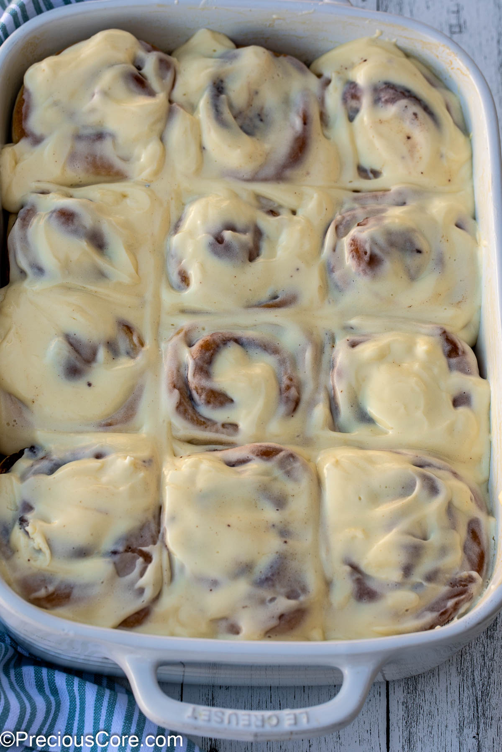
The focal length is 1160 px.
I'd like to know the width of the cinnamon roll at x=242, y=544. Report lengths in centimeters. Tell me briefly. I'd estimate 7.2 centimeters.
